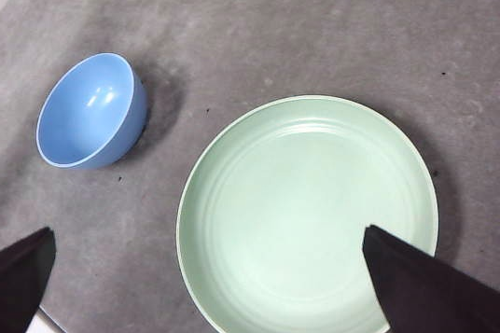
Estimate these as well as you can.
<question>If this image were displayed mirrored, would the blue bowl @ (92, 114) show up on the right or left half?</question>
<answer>right</answer>
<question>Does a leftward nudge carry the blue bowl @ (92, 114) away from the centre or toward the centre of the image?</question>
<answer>away from the centre</answer>
